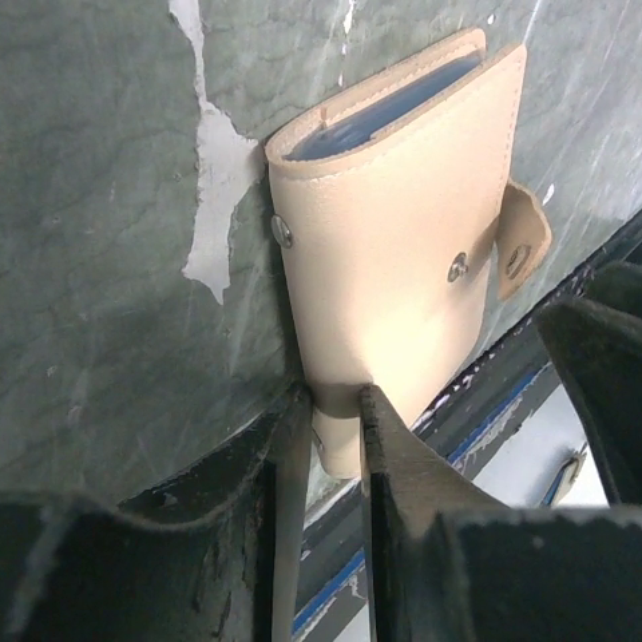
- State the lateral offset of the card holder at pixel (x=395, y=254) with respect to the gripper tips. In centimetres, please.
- right 1.4 cm
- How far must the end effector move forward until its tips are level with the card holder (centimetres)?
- 1.2 cm
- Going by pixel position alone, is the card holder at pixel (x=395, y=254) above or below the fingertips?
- above
